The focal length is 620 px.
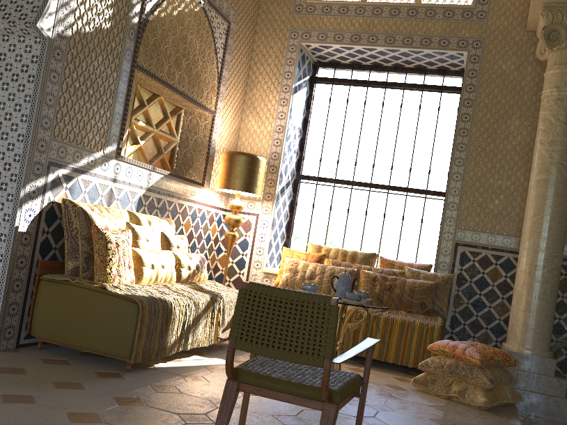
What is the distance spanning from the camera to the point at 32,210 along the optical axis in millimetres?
6238

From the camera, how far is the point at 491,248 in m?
9.40

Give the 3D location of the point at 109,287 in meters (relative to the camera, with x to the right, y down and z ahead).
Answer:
(-1.74, 0.75, 6.17)

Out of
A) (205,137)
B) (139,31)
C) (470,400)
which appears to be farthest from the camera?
(205,137)

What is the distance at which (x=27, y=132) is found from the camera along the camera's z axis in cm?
606

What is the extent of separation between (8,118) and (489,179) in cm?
681

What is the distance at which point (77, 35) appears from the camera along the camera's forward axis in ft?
21.5

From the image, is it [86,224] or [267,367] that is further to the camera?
[86,224]

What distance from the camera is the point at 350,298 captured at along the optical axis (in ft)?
21.1

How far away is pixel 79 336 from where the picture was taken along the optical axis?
6.10m

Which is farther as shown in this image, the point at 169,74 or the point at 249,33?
the point at 249,33

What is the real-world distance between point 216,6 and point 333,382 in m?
7.12

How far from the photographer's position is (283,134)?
10.6 m

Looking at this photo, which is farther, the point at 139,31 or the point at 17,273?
the point at 139,31

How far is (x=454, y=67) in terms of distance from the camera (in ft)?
35.0

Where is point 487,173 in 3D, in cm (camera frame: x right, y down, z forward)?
(316, -61, 954)

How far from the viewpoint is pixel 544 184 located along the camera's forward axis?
332 inches

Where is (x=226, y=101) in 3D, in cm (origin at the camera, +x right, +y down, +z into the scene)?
(-94, -183, 1024)

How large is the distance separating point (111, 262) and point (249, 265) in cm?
441

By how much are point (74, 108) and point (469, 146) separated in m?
5.96

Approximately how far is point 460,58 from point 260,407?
709cm

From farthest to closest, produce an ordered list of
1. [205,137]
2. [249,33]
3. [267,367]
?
[249,33], [205,137], [267,367]

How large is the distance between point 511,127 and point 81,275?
264 inches
